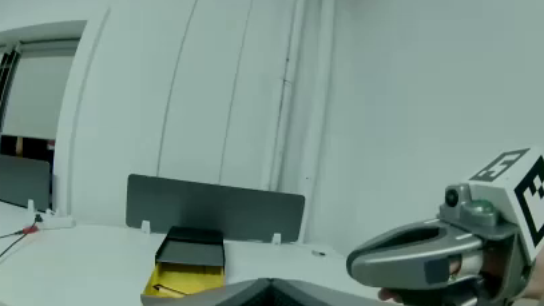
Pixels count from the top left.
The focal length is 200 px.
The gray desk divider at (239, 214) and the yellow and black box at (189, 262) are 386 millimeters apart.
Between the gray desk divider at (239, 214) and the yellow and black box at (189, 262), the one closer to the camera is the yellow and black box.
